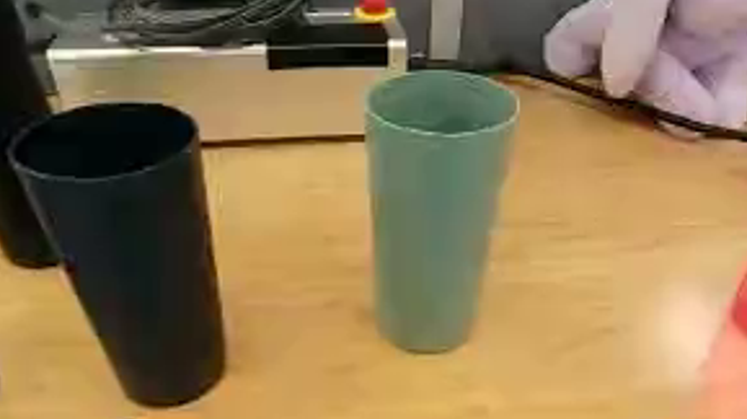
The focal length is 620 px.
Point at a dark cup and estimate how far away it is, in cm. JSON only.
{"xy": [133, 231], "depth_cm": 29.4}
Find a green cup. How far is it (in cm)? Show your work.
Position in the image: (430, 296)
Edge pixels: (441, 71), (441, 350)
Size in pixels = 350 - 71 = 279 px
Real size ≈ 17.8 cm
Distance from the camera = focal length * real size / size in pixels = 620 * 17.8 / 279 = 39.6 cm
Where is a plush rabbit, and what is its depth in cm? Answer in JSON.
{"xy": [701, 11], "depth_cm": 61.1}
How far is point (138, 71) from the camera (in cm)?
58.5
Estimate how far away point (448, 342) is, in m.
0.421
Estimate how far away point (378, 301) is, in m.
0.423
